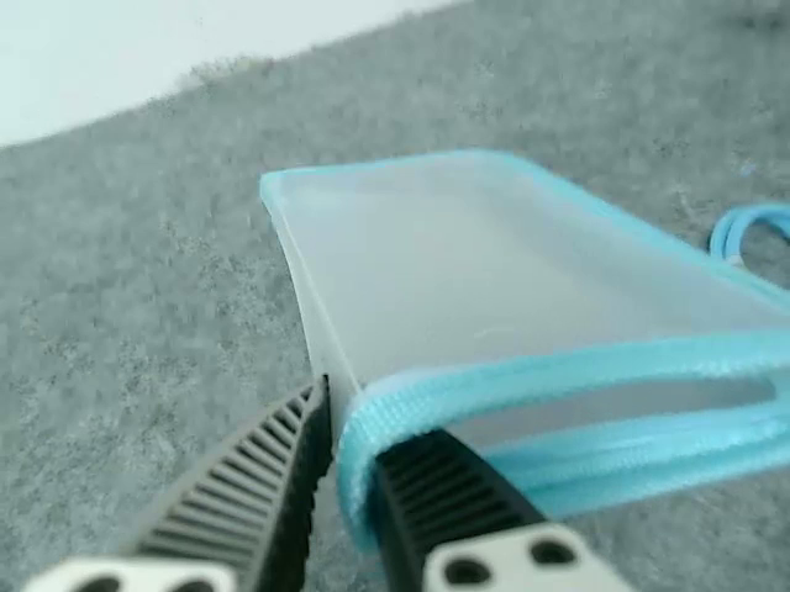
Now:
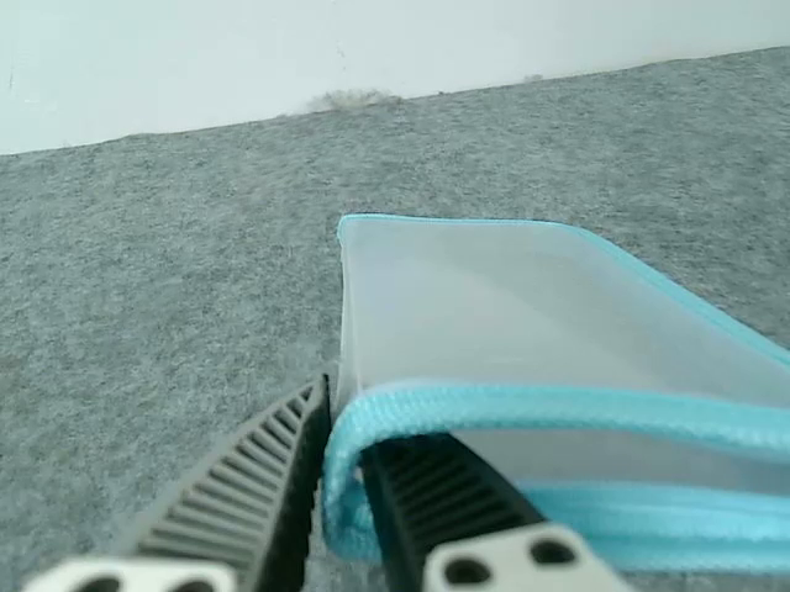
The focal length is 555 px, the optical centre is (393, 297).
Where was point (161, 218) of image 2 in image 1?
[36, 234]
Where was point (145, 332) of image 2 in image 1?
[36, 357]
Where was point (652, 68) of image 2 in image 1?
out of view
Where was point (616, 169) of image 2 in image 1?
[495, 96]
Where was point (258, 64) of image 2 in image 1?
[110, 50]
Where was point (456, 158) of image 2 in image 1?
[336, 113]
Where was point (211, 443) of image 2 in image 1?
[121, 456]
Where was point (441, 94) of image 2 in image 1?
[313, 48]
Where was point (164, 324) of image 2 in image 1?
[55, 346]
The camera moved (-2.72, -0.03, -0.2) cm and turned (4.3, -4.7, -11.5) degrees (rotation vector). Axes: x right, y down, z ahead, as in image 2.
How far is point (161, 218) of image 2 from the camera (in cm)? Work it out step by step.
Match in image 1: (36, 234)
Lens distortion: small
Corrected for the turn = (36, 234) rotated by (-4.3, 4.7, 11.5) degrees = (114, 216)
Parallax in x = 114 − 161 = -47 px
Pixels from centre = 114 − 393 = -279 px
Depth = (focal length × move right − pixels from centre × move ahead) / parallax = (555 × (-2.72) − (-279) × (-0.2)) / (-47) = (-1509.6 − 55.8) / (-47) = -1565.4 / (-47) = 33.3 cm
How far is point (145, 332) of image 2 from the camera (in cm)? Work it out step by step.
Match in image 1: (36, 357)
Lens distortion: small
Corrected for the turn = (36, 357) rotated by (-4.3, 4.7, 11.5) degrees = (87, 330)
Parallax in x = 87 − 145 = -58 px
Pixels from centre = 87 − 393 = -306 px
Depth = (focal length × move right − pixels from centre × move ahead) / parallax = (555 × (-2.72) − (-306) × (-0.2)) / (-58) = (-1509.6 − 61.2) / (-58) = -1570.8 / (-58) = 27.1 cm
